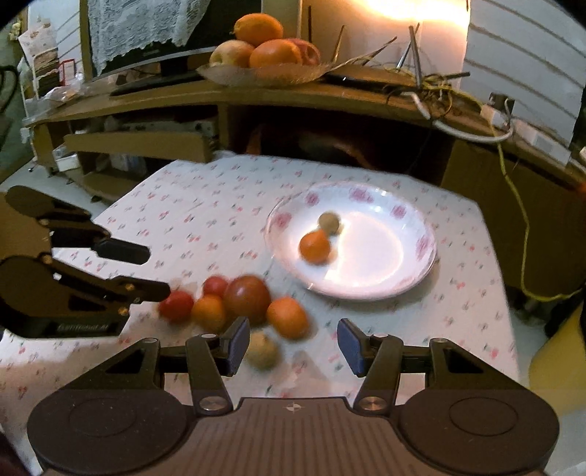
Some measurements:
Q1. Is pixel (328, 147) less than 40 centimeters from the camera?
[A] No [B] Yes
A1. [A]

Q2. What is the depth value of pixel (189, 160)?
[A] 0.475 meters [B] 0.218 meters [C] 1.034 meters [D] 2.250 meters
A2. [A]

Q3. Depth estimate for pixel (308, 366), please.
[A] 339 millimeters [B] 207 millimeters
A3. [B]

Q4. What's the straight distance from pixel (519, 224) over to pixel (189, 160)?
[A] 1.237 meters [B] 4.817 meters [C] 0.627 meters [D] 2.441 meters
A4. [C]

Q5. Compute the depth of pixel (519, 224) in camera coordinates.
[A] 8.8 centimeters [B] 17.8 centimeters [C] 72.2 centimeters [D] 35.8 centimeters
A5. [D]

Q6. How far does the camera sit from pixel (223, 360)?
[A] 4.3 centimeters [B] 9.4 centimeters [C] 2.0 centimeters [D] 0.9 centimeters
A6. [B]

